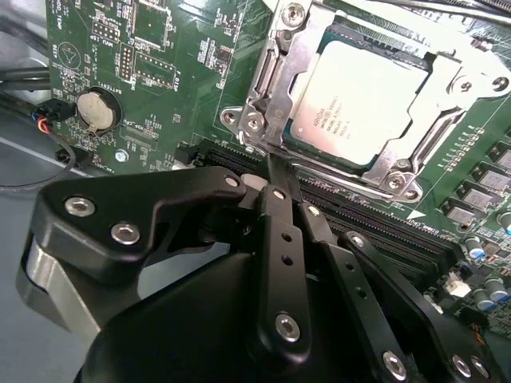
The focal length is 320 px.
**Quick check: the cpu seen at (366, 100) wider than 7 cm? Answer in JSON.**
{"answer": false}

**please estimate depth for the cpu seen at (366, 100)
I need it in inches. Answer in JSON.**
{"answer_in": 5.0}

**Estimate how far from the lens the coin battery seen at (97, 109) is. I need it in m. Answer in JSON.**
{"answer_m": 0.161}

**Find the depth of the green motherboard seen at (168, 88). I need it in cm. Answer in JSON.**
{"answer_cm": 15.3}

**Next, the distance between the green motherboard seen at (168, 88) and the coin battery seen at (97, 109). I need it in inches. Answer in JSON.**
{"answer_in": 1.6}

